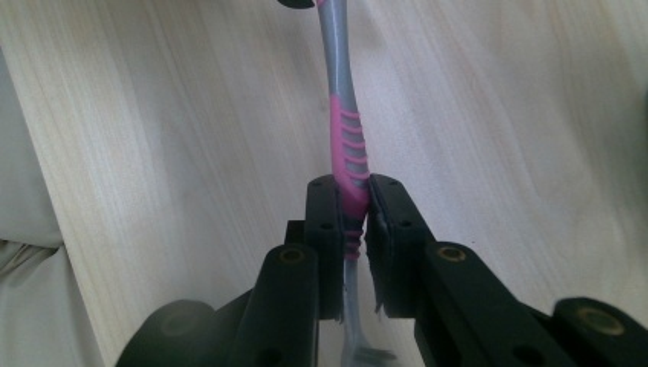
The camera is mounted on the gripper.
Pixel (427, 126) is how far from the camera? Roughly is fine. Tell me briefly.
It's 16 centimetres away.
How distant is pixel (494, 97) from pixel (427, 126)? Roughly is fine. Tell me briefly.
4 centimetres
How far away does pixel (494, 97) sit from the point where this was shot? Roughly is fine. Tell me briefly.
16 centimetres.
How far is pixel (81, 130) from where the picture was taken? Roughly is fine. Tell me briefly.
Estimated at 17 centimetres.
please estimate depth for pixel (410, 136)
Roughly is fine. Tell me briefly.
The depth is 16 centimetres.
